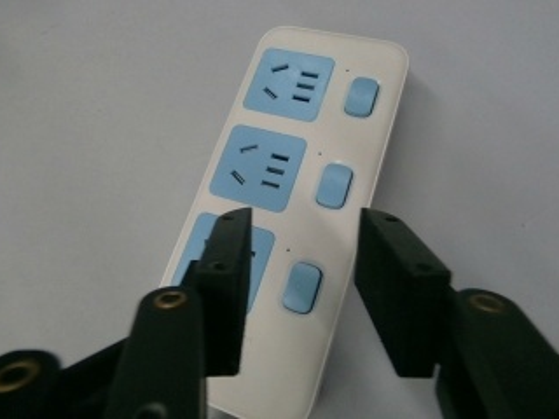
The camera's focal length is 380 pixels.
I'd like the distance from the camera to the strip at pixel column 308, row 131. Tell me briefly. The depth is 6.3 in.
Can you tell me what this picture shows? A white power strip with blue sockets and switches lies on a plain pale surface, with two black gripper fingers reaching in from the bottom of the view.
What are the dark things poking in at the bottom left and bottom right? Black gripper fingers
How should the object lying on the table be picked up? Grip it by its long sides
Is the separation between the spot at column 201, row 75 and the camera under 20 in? Yes
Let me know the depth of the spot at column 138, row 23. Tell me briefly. Its depth is about 9.3 in.
